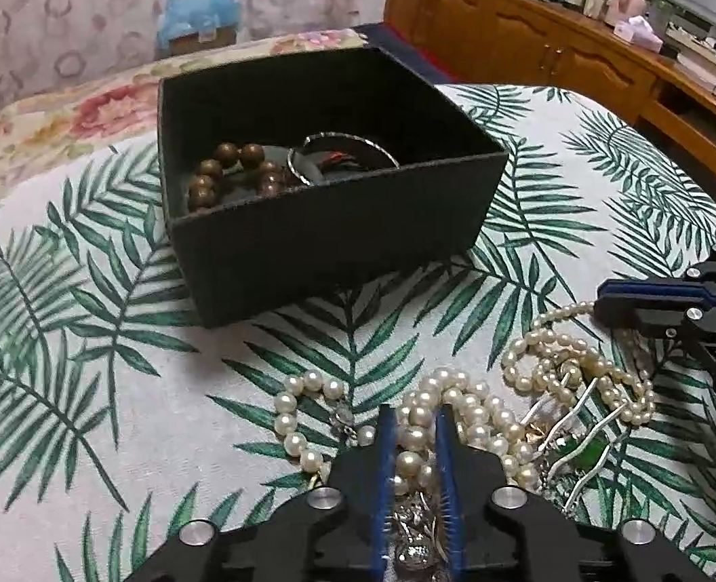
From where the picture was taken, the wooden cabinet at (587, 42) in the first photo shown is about 103.8 centimetres away.
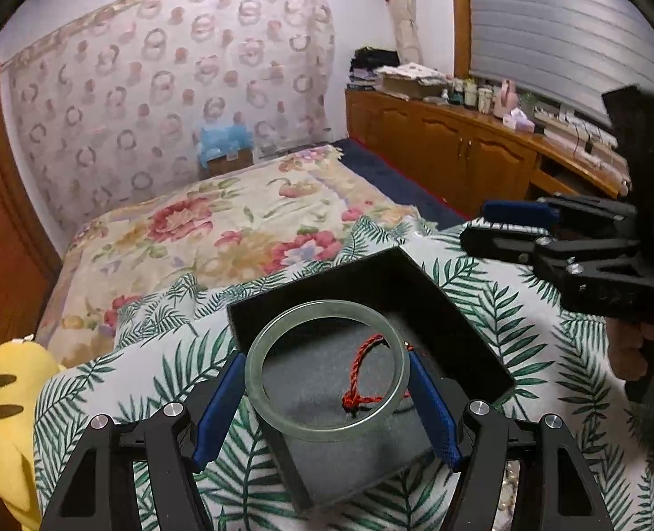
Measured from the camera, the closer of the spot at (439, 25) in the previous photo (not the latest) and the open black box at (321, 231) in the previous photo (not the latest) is the open black box at (321, 231) in the previous photo (not the latest).
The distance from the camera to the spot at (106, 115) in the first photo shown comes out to 84.3 centimetres.
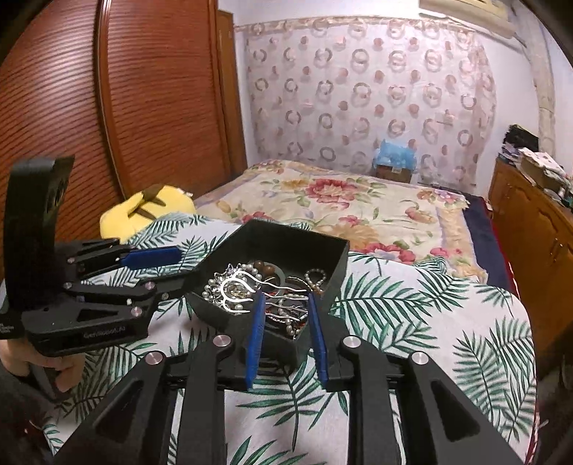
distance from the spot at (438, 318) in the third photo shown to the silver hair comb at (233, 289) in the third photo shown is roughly 22.2 centimetres
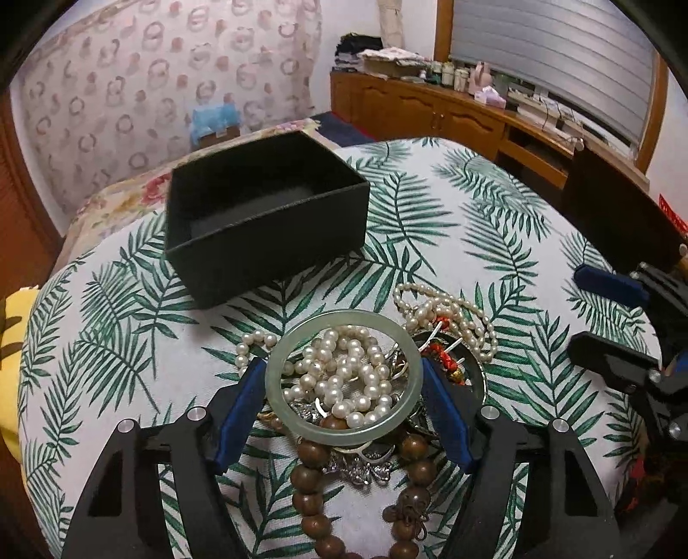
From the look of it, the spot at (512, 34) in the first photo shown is 128.9 centimetres from the camera.
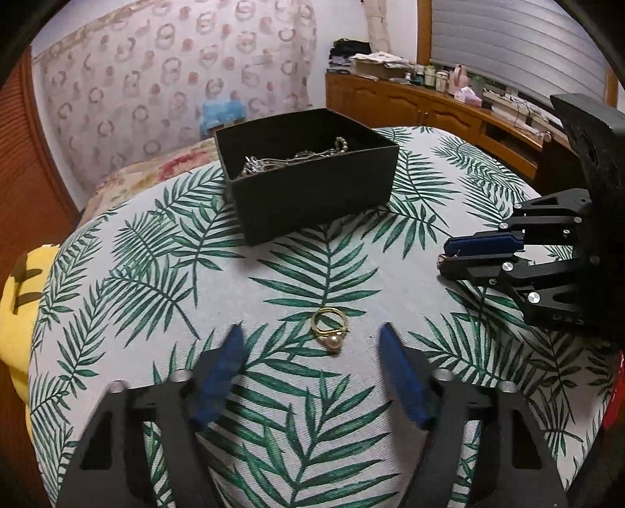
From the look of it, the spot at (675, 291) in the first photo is 14.5 centimetres from the camera.
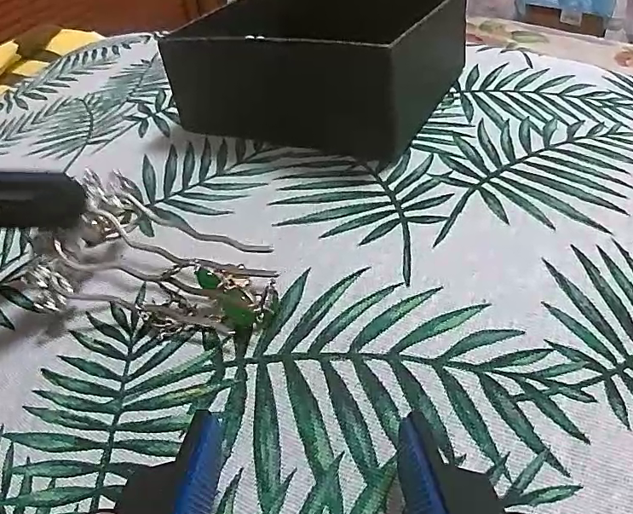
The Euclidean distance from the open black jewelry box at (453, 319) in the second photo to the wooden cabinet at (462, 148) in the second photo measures 139.3 centimetres.
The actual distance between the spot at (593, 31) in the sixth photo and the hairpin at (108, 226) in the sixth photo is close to 190.7 centimetres.
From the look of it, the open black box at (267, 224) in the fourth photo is 13.7 centimetres from the camera.
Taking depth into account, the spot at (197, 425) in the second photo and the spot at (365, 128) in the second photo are 213.5 centimetres apart.
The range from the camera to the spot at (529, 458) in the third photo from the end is 5.5 centimetres.
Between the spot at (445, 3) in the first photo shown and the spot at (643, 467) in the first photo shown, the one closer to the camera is the spot at (643, 467) in the first photo shown.
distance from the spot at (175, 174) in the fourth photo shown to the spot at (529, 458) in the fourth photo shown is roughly 28.7 centimetres
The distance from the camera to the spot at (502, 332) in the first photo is 16.6 centimetres.
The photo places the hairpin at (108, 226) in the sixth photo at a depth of 19.4 centimetres.
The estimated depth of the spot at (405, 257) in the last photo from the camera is 18.7 centimetres.
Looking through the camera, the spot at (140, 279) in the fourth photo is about 17.8 centimetres away.
